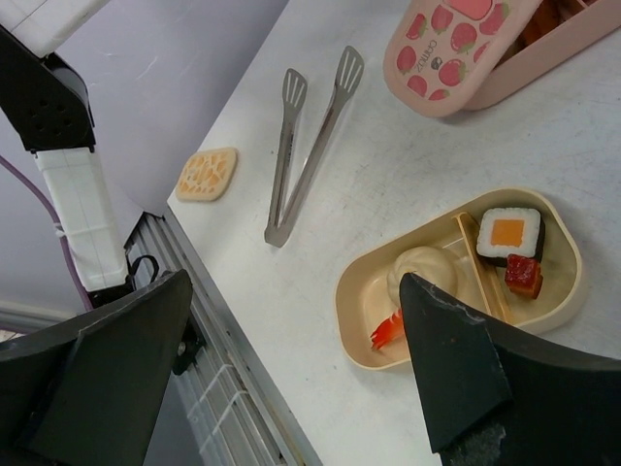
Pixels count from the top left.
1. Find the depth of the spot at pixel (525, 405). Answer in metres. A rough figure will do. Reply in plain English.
The camera sees the spot at pixel (525, 405) at a depth of 0.06 m.
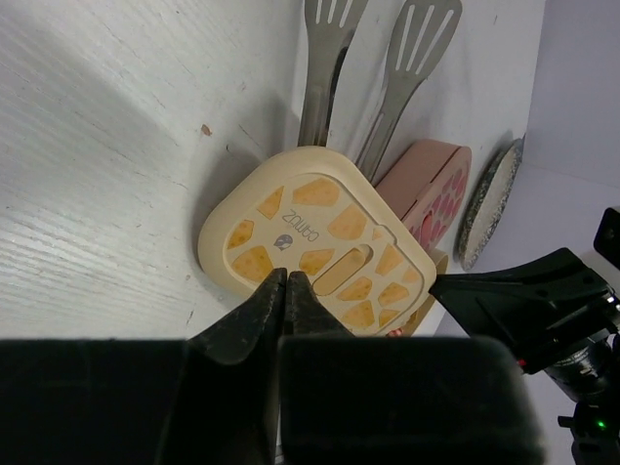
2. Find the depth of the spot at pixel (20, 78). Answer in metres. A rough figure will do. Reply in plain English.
The camera sees the spot at pixel (20, 78) at a depth of 0.12 m.
